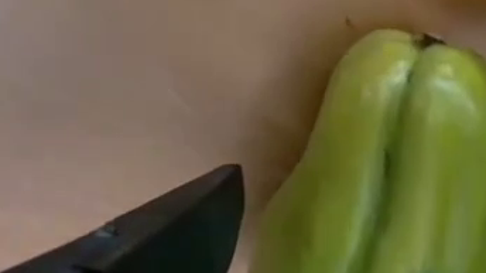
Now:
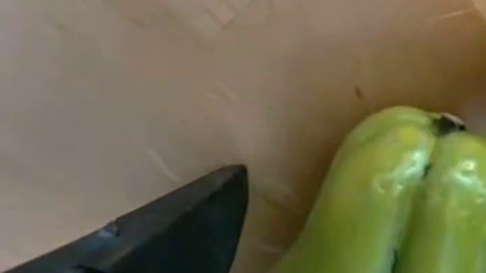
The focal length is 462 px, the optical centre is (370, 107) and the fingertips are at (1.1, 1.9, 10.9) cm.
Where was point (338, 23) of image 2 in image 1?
out of view
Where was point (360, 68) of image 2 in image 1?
out of view
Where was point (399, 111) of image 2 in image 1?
[384, 31]
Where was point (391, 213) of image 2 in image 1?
[381, 117]
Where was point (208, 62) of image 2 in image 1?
[211, 0]
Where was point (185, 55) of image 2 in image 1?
out of view
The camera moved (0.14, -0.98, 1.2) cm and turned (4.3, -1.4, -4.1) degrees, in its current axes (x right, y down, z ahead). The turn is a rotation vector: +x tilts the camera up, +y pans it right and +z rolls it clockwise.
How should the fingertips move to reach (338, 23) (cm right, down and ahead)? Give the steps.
Match in image 1: out of view, so can't triangulate
Depth by eye ≈ 9.9 cm
Right of the camera = (x − centre x) × depth ÷ focal length = (338 − 370) × 9.9 ÷ 462 = -0.7 cm
Down from the camera = (y − centre y) × depth ÷ focal length = (23 − 107) × 9.9 ÷ 462 = -1.8 cm
Offset = (right, down, depth) − fingertips = (-0.7, -1.8, 9.9) − (1.1, 1.9, 10.9) = (-1.8, -3.7, -1.0) cm
Between the fingers? no
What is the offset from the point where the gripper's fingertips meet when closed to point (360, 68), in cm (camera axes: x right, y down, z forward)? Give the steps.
Match in image 1: out of view, so can't triangulate
Depth by eye ≈ 10.6 cm
Right of the camera = (x − centre x) × depth ÷ focal length = (360 − 370) × 10.6 ÷ 462 = -0.2 cm
Down from the camera = (y − centre y) × depth ÷ focal length = (68 − 107) × 10.6 ÷ 462 = -0.9 cm
Offset = (right, down, depth) − fingertips = (-0.2, -0.9, 10.6) − (1.1, 1.9, 10.9) = (-1.3, -2.8, -0.3) cm
Between the fingers? no
